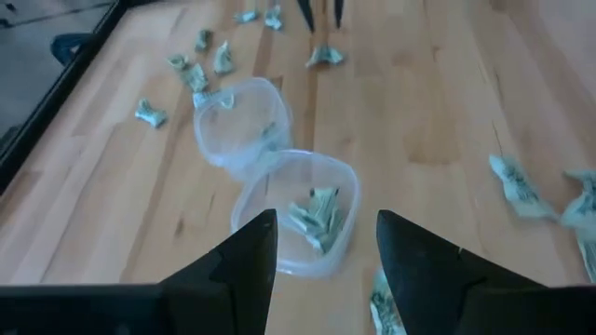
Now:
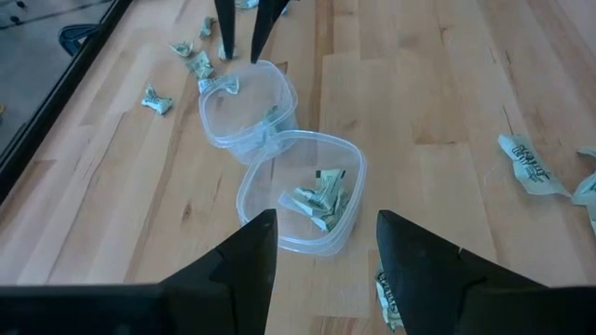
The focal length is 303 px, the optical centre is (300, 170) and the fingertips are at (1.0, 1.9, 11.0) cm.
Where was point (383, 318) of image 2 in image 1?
out of view
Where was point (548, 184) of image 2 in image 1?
[538, 206]
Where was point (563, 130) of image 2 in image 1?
[551, 152]
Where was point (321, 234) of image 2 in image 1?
[316, 255]
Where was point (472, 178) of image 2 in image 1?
[464, 198]
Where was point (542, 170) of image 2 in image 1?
[531, 192]
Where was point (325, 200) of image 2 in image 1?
[319, 218]
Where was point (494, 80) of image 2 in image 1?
[484, 100]
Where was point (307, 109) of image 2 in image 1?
[302, 126]
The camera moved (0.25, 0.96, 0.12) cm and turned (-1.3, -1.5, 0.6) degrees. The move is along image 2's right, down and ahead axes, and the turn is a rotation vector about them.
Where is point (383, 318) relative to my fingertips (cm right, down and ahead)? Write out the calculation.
Match in image 1: out of view, so can't triangulate
Depth by eye ~ 20.2 cm
Right of the camera = (x - centre x) * depth / focal length = (383 - 300) * 20.2 / 303 = 5.5 cm
Down from the camera = (y - centre y) * depth / focal length = (318 - 170) * 20.2 / 303 = 9.9 cm
Offset = (right, down, depth) - fingertips = (5.5, 9.9, 20.2) - (1.0, 1.9, 11.0) = (4.5, 8.0, 9.2) cm
If I closed now, would that point be between the fingertips? no
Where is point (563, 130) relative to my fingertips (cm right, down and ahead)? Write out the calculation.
Match in image 1: (551, 152)
Lens distortion: small
With the camera's turn undone = (551, 152) rotated by (1.3, 1.5, -0.6) degrees = (565, 142)
Parallax in y = 142 - 130 = 12 px
Pixels from centre = 142 - 170 = -28 px
Depth = (focal length * move down - pixels from centre * move ahead) / parallax = (303 * 0.96 - (-28) * 0.12) / 12 = (290.88 - (-3.36)) / 12 = 294.24 / 12 = 24.5 cm
Right of the camera ~ 21.6 cm
Down from the camera ~ -3.3 cm
Offset = (right, down, depth) - fingertips = (21.6, -3.3, 24.5) - (1.0, 1.9, 11.0) = (20.6, -5.2, 13.5) cm
If I closed now, would that point be between the fingertips? no
